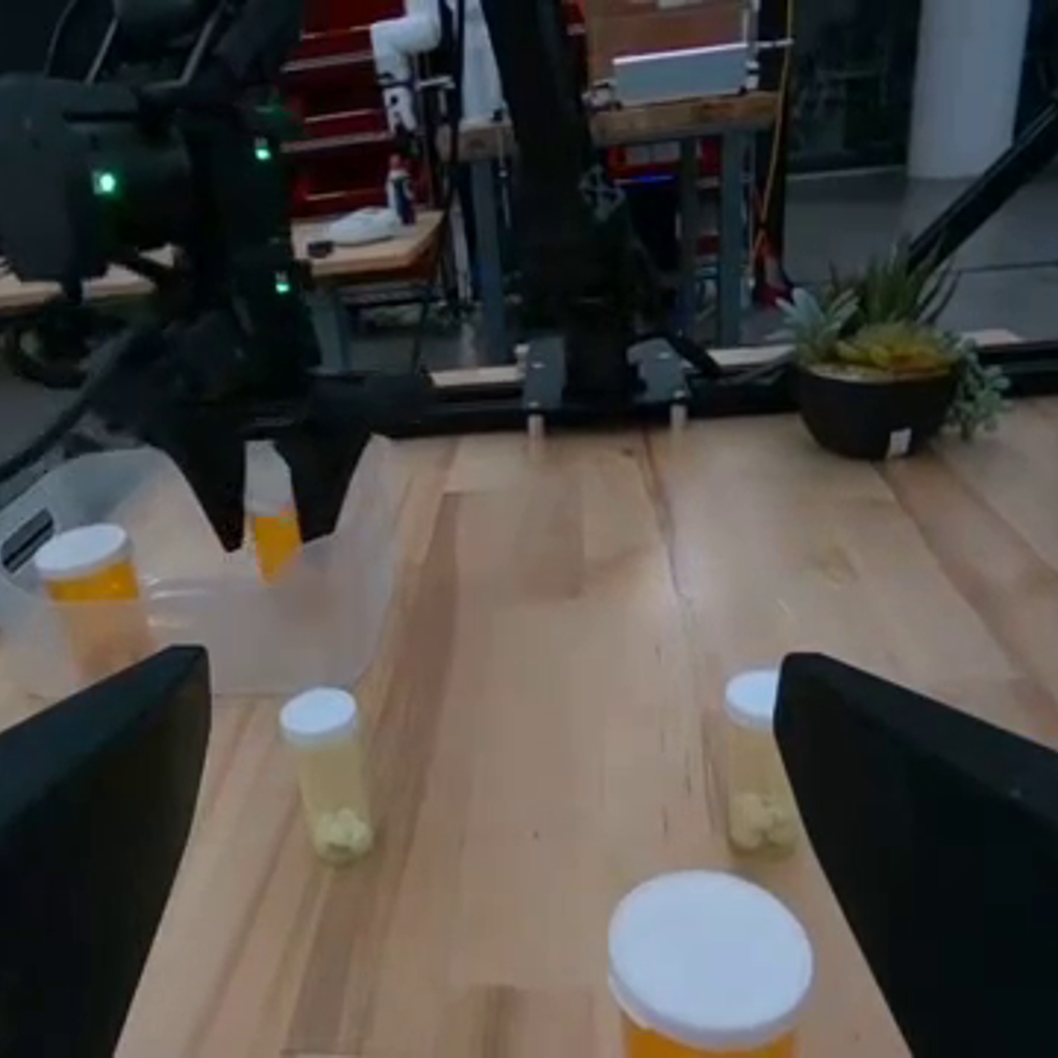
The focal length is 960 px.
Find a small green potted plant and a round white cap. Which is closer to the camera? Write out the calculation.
Small green potted plant: pixel (894, 383), depth: about 57.9 cm
Round white cap: pixel (318, 715), depth: about 32.7 cm
Comparison: 32.7 < 57.9
Answer: round white cap
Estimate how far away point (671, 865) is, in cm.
32.8
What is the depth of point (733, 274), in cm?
238.6
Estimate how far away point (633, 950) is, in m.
0.22
